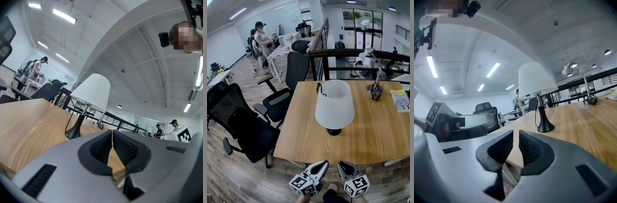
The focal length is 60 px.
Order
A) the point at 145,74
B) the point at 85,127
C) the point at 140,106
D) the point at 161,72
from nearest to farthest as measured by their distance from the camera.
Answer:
1. the point at 85,127
2. the point at 161,72
3. the point at 145,74
4. the point at 140,106

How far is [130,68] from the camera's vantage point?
2.622 meters

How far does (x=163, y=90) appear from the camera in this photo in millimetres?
2305

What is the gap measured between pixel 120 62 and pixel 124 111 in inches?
175.29

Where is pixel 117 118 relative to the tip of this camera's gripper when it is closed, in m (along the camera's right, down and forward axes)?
(0.384, 0.396, 1.365)

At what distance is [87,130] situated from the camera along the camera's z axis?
50.2 cm

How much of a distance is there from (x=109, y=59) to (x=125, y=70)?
1101mm

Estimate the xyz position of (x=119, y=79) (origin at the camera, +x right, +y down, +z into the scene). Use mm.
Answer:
(1216, -1534, 3952)

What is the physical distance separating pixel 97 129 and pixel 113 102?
6.070 metres

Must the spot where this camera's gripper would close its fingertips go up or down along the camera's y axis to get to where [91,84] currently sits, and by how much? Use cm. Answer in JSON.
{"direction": "up", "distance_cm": 13.5}

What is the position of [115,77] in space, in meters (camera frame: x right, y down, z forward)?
(0.928, -1.689, 3.945)

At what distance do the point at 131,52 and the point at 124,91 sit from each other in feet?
11.188

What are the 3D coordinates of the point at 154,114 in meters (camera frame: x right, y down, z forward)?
(4.453, 1.120, 3.839)

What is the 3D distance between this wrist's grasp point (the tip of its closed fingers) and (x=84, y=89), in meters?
0.224

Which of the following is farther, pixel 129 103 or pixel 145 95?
pixel 129 103

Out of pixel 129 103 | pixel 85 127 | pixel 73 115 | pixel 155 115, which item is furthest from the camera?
pixel 129 103

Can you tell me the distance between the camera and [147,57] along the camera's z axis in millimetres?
1588

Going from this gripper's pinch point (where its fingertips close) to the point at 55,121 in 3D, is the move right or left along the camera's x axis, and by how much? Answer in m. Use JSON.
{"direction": "left", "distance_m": 0.339}

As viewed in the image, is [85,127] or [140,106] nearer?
[85,127]

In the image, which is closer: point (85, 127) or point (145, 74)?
point (85, 127)

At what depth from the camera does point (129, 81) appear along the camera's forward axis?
3.554m

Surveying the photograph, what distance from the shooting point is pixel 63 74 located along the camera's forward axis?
4869 mm

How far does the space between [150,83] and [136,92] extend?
1.595m

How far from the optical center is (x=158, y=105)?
12.594ft

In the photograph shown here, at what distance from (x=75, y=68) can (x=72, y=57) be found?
1133 mm

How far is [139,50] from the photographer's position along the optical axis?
156.8cm

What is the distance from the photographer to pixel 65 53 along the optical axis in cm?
388.1
